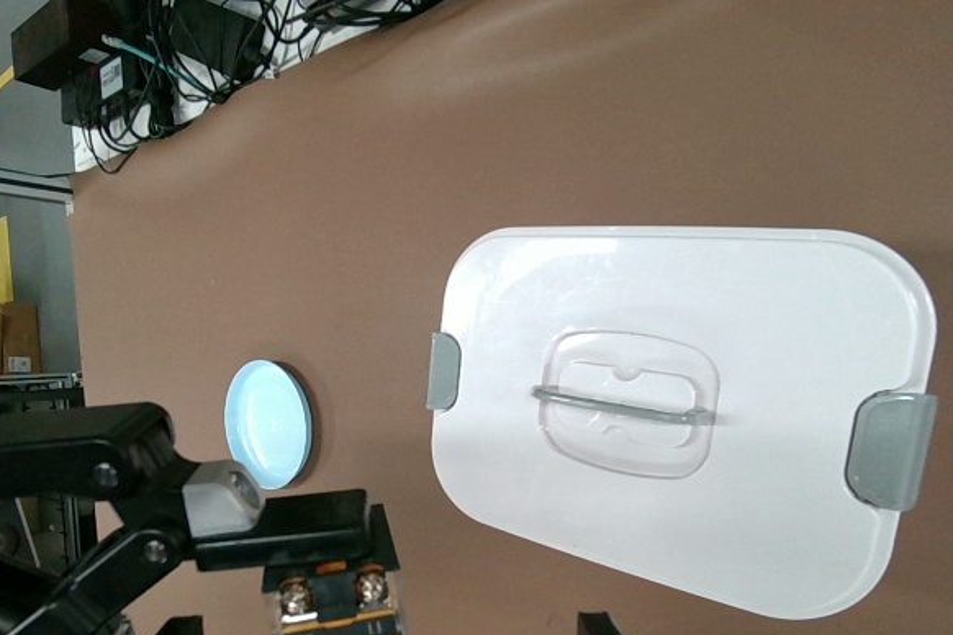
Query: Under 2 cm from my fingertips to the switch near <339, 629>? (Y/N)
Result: N
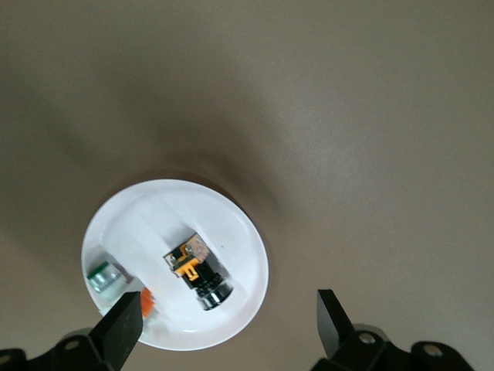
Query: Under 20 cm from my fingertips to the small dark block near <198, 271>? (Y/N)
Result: Y
